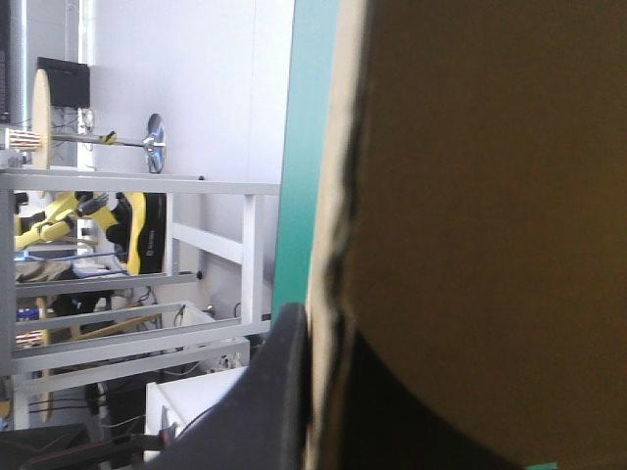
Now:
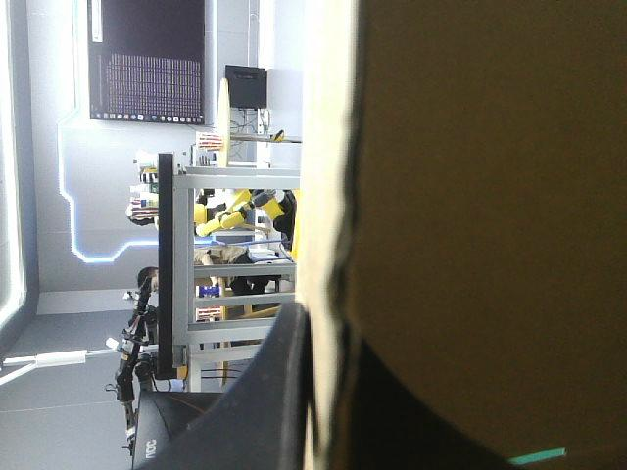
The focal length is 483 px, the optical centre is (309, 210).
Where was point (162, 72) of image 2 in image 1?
out of view
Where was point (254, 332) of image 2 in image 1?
[93, 353]
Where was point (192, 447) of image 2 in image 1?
on the gripper
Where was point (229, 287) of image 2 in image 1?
[50, 308]
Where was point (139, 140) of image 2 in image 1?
out of view
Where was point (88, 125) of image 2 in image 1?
out of view
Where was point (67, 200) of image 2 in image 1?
out of view
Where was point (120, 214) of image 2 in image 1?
out of view
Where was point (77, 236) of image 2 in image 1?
out of view
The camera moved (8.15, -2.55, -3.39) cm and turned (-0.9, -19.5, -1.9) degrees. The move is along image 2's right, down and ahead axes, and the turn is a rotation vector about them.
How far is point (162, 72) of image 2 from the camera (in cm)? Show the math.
Same point in image 1: out of view, so can't triangulate
Estimated depth: about 564.9 cm
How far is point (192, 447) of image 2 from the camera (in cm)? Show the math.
Same point in image 1: it moves with the camera, so can't triangulate
Estimated depth: about 6.3 cm
